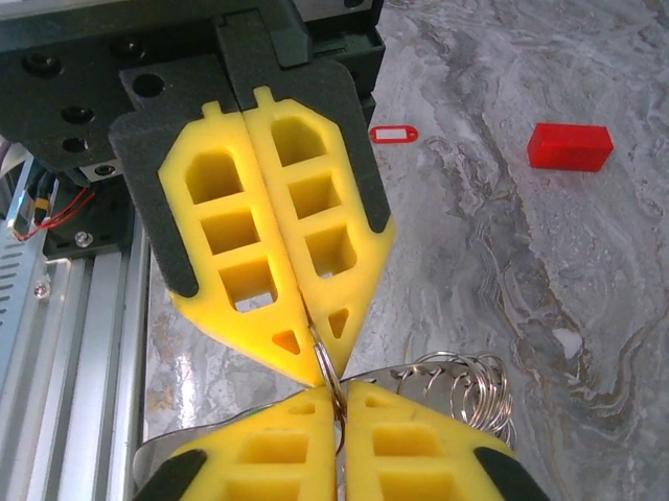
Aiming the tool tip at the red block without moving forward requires 19.9 cm to the right and 0.4 cm up.
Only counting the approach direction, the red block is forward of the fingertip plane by 28.5 cm.
